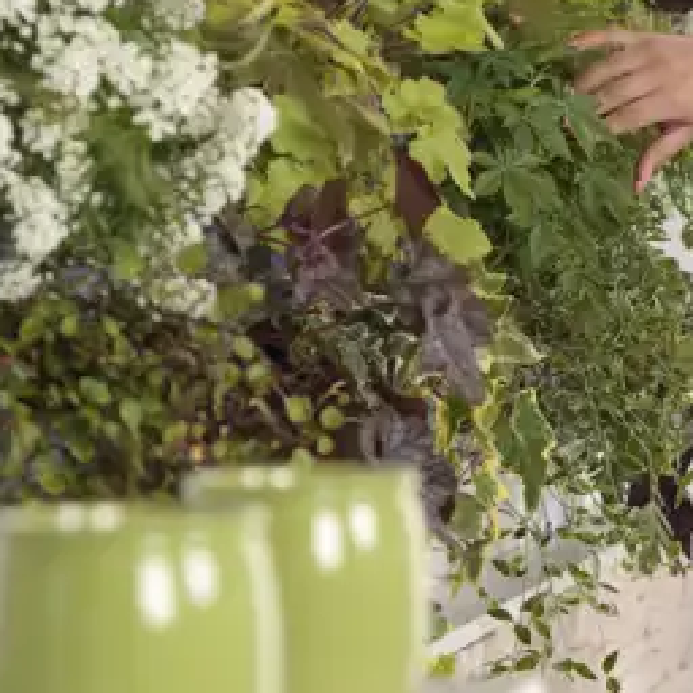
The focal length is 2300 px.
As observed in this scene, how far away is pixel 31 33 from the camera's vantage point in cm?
127

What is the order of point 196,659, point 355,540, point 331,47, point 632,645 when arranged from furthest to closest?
1. point 632,645
2. point 331,47
3. point 355,540
4. point 196,659

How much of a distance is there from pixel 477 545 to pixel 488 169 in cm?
30

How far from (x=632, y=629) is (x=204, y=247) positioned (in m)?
1.74

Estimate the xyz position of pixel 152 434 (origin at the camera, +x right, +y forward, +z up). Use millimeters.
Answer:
(-111, 1331, -51)

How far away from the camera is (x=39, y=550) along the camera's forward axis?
2.86 feet

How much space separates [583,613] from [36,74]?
1.69 meters

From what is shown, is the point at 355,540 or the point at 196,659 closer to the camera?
the point at 196,659

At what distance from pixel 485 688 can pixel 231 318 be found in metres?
0.40

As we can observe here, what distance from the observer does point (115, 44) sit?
4.11 feet

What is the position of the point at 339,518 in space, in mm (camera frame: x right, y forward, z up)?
(-3, 1044, -78)

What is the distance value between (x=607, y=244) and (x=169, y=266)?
27.5 inches

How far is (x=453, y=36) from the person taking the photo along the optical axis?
166 cm

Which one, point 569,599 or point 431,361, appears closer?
point 431,361

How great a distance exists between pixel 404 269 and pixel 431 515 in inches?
7.1

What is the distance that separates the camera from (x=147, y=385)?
4.31 ft

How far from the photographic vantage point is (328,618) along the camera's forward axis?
1.01 metres

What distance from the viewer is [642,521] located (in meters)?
2.10

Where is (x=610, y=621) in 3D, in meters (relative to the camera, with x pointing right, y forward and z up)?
(0.34, 2.93, -0.35)

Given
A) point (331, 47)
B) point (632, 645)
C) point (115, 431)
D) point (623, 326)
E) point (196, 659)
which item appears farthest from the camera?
point (632, 645)

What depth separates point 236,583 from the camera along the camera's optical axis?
88 cm

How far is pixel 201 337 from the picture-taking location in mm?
1345
